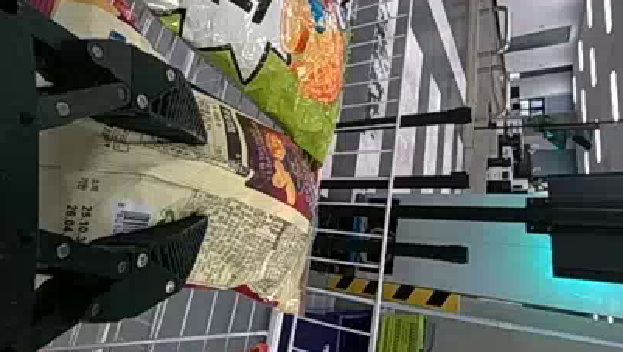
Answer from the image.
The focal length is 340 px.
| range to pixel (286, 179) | 241 millimetres |
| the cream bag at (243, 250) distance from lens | 214 millimetres |
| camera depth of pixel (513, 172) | 8155 millimetres |
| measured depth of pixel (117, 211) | 151 millimetres |
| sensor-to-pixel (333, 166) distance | 2269 millimetres |
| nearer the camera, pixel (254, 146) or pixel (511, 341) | pixel (254, 146) |
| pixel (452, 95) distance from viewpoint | 4931 millimetres |
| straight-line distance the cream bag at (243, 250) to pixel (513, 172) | 9402 millimetres |
